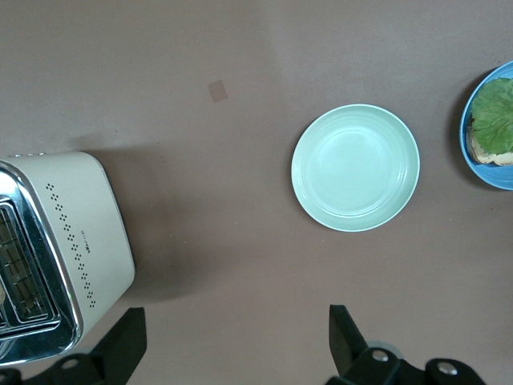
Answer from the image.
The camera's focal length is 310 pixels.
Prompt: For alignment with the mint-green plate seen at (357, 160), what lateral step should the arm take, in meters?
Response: 0.167m to the right

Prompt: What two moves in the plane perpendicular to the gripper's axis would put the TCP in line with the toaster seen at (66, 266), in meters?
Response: 0.219m to the left; 0.040m down

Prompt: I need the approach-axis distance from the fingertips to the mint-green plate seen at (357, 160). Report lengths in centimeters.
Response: 34.1cm

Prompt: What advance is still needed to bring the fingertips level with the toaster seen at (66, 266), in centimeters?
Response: 20.0cm

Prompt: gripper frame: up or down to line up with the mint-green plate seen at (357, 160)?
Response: up

